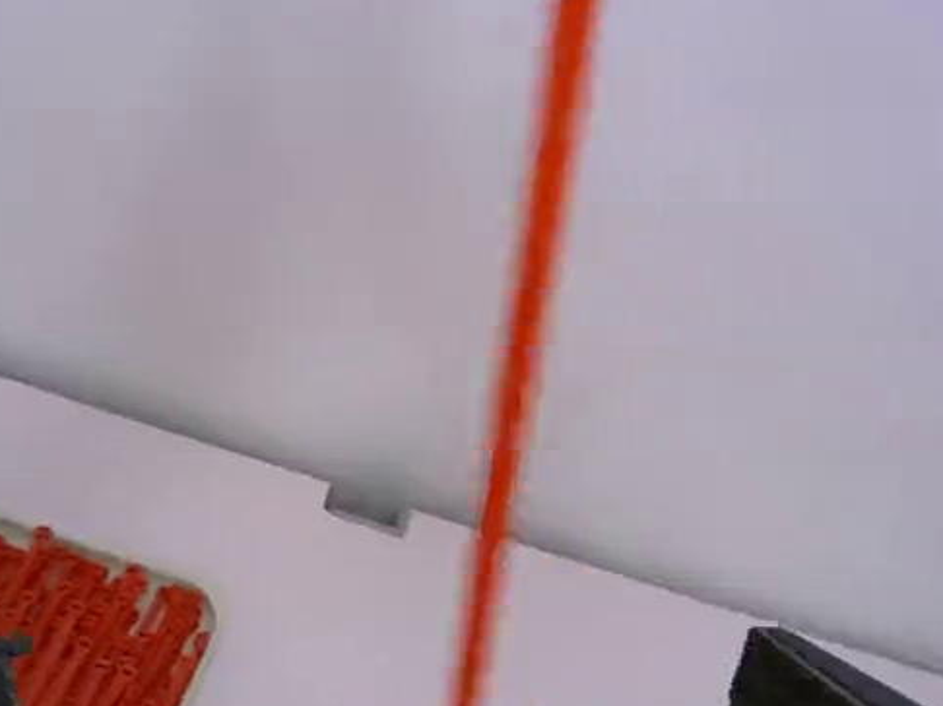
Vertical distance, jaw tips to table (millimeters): 334
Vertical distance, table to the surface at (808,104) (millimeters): 362
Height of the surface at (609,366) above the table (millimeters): 171
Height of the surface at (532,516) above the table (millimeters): 19
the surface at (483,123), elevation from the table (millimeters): 297
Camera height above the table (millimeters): 415
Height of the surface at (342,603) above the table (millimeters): 0
